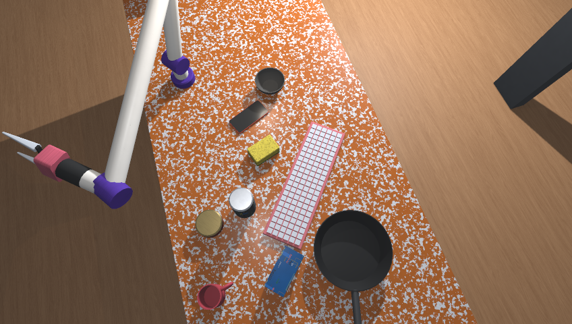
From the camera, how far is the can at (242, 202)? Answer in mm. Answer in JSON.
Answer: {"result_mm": 954}
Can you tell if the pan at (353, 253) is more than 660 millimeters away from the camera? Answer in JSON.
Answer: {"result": true}
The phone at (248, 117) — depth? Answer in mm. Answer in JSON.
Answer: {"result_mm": 1171}
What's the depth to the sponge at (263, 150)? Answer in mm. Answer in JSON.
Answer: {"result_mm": 1092}
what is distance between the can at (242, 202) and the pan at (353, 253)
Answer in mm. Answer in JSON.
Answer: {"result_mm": 382}
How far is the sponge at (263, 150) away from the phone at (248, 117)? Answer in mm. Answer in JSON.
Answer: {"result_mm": 158}
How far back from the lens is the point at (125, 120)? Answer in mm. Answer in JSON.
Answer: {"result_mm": 809}
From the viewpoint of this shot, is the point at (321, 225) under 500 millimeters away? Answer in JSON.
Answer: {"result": false}
